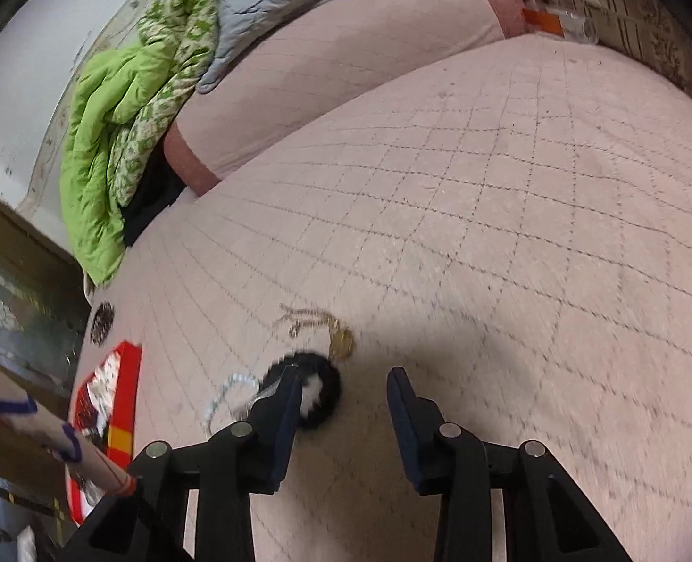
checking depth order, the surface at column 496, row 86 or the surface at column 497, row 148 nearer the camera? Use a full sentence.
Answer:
The nearer to the camera, of the surface at column 496, row 86 and the surface at column 497, row 148, is the surface at column 497, row 148.
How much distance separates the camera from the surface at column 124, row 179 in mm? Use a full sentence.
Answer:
The distance between the lens and the surface at column 124, row 179 is 495 millimeters.
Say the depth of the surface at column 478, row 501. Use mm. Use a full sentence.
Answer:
The distance from the camera to the surface at column 478, row 501 is 47 millimeters.
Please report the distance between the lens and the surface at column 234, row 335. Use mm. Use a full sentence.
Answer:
From where the picture was taken, the surface at column 234, row 335 is about 226 millimeters away.
